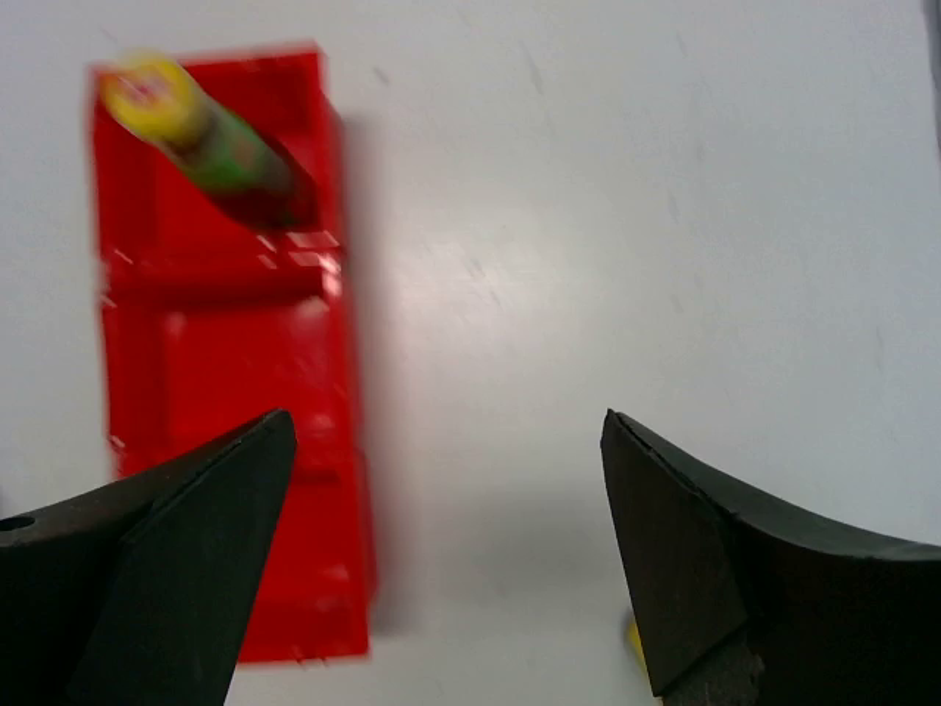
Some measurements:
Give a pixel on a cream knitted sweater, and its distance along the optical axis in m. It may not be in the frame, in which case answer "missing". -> missing
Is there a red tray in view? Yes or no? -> yes
